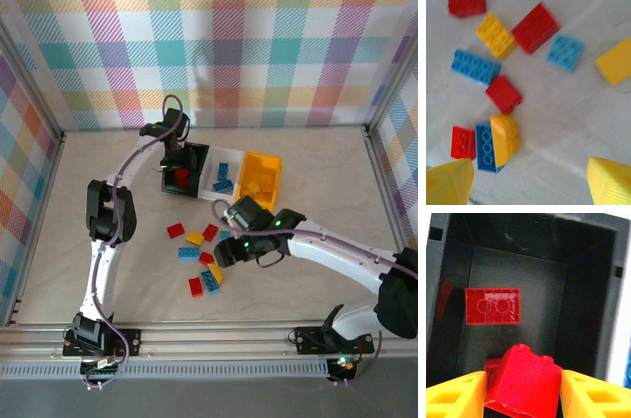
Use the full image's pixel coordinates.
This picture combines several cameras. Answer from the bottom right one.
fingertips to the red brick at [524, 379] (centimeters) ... 1.3
